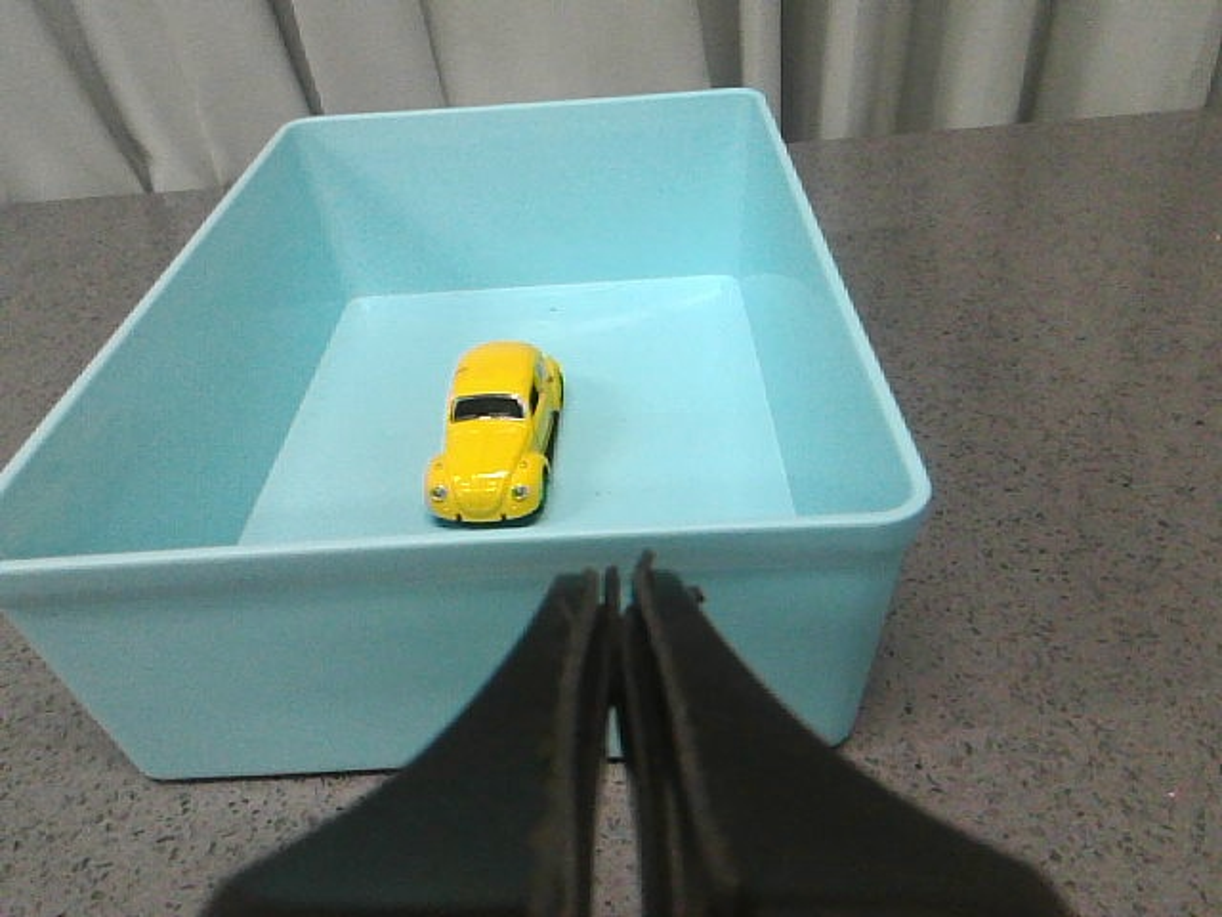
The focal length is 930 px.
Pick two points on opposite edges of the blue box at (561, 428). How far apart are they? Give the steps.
Real size ≈ 24.2 cm
Edge pixels: (15, 461), (895, 408)
Apparent size = √((895 - 15)² + (461 - 408)²) = 882 px
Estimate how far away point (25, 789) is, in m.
0.294
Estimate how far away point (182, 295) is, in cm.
35.2
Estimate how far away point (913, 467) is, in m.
0.230
